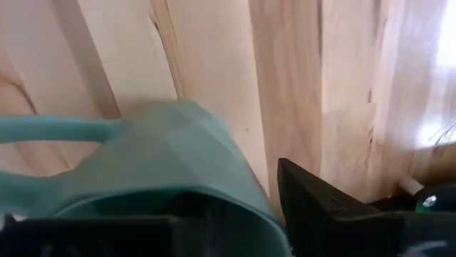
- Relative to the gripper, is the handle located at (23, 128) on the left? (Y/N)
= Y.
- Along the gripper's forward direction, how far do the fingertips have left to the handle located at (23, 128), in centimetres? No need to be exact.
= 3
